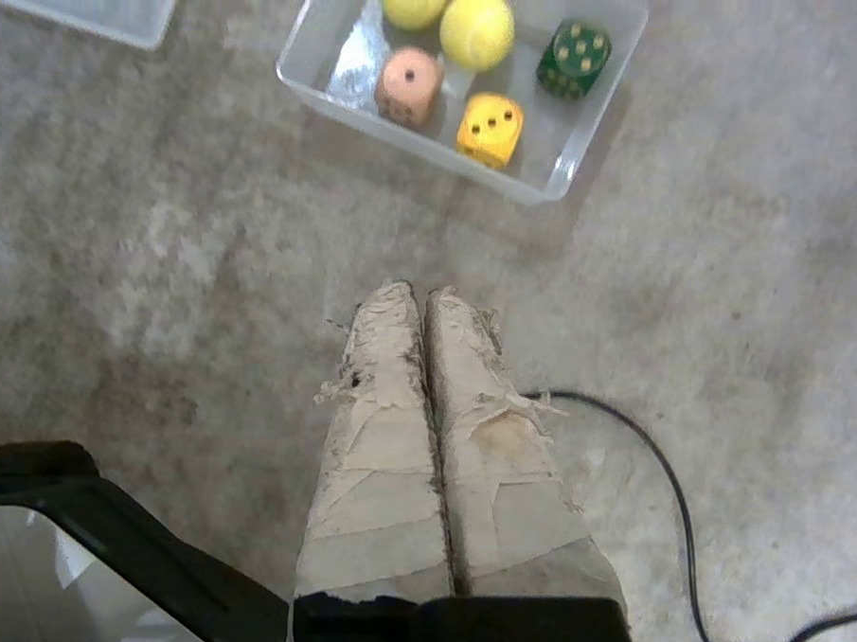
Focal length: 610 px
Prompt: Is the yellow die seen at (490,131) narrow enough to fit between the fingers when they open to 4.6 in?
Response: Yes

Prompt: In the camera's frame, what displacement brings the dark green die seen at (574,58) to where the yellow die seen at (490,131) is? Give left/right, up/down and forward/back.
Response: 2.9 in left; 2.5 in down; 0.1 in forward

